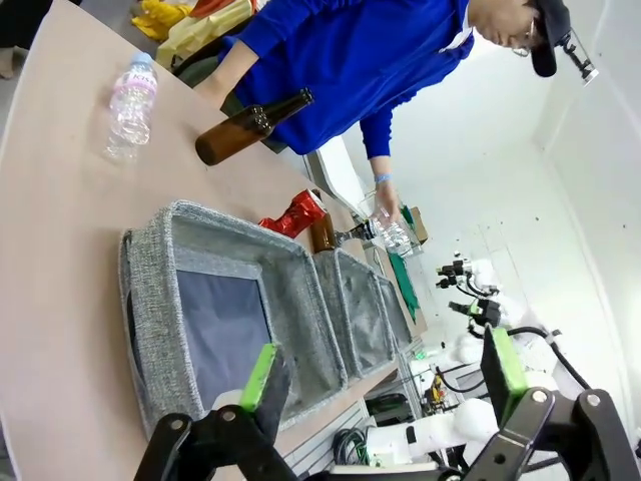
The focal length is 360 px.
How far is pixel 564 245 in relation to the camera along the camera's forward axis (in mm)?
3057

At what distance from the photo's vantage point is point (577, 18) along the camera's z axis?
1.515 meters

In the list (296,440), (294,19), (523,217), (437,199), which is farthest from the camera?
(437,199)

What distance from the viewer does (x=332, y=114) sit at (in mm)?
791

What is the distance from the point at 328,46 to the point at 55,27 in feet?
1.764

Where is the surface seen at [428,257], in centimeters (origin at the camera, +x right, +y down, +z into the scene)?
(110.3, 11.0, 363.5)

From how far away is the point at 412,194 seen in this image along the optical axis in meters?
3.791

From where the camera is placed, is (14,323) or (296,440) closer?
(14,323)

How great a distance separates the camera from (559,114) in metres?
2.480

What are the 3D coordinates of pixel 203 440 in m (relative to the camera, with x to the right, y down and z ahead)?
(-0.033, 0.054, 0.088)

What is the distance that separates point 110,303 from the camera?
28.8 cm

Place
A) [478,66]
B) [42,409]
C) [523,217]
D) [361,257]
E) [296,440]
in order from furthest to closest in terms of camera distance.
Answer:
[523,217], [478,66], [361,257], [296,440], [42,409]

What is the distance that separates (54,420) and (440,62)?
0.936m

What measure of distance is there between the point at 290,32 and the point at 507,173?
11.224 ft

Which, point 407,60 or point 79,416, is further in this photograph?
point 407,60

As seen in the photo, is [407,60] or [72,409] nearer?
[72,409]

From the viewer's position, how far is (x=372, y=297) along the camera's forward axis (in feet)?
2.716

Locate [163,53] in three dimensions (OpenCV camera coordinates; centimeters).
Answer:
(-94.1, -115.3, 181.9)

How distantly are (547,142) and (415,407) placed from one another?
277.8 centimetres

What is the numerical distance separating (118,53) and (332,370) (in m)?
0.540

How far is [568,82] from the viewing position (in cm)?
210.6

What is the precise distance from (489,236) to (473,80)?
1.697 m

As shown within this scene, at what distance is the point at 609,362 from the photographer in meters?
2.678
